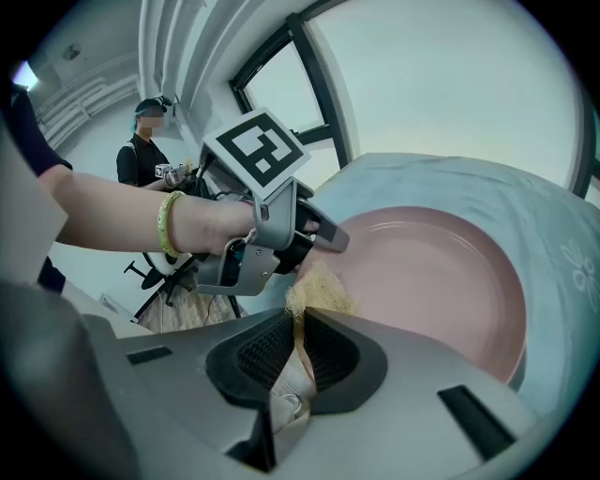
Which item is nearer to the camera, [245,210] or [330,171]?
[245,210]

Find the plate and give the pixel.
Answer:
(441,277)

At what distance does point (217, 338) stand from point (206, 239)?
9.5 cm

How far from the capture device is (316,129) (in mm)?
922

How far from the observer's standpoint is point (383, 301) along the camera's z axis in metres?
0.138

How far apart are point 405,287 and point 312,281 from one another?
0.114m

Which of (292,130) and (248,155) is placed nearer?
(248,155)

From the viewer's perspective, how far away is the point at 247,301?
20.3 centimetres

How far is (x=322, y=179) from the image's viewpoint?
4.133ft

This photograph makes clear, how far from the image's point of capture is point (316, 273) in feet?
0.450

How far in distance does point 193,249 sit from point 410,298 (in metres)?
0.238

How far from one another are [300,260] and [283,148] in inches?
4.86

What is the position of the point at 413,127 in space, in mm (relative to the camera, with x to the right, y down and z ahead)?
(664, -647, 559)

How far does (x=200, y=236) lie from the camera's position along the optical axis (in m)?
0.119

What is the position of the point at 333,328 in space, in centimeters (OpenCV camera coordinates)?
(1.9, 5.2, 7.2)

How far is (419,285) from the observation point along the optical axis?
0.432 ft

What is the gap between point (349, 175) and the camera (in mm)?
434

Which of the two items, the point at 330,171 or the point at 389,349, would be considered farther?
the point at 330,171
